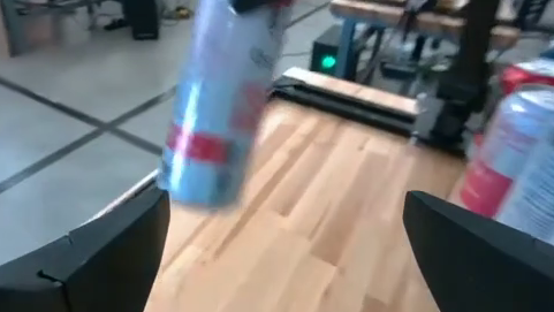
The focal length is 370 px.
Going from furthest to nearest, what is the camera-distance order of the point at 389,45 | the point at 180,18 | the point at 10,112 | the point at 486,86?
the point at 180,18
the point at 389,45
the point at 10,112
the point at 486,86

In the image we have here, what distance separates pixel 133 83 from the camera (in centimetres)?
282.4

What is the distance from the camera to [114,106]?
8.263 ft

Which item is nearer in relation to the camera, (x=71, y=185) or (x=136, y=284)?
(x=136, y=284)

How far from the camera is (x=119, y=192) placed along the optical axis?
72.52 inches

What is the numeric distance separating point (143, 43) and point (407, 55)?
2435 millimetres

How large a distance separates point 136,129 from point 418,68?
2.04m

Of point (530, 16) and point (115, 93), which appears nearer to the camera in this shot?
point (530, 16)

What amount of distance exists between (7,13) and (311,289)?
3.62m

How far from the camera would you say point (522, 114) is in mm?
313

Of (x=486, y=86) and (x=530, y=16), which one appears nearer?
(x=486, y=86)

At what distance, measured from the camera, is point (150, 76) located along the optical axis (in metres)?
2.97

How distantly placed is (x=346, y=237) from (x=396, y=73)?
2.50m

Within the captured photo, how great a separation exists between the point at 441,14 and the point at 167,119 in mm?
1709

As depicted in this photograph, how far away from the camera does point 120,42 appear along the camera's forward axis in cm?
353.3

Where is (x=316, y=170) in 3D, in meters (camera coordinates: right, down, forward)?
(0.066, 0.025, 0.650)

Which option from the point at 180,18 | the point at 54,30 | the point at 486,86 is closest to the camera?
the point at 486,86

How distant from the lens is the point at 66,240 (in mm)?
71

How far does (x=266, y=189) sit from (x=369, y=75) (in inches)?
91.40

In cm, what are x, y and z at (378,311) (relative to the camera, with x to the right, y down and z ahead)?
(11.6, 18.0, 44.3)

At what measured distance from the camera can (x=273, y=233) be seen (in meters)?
0.53

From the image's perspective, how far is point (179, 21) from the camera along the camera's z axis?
421.5 cm

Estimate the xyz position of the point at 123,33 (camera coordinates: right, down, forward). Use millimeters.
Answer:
(-1588, -1264, 3726)
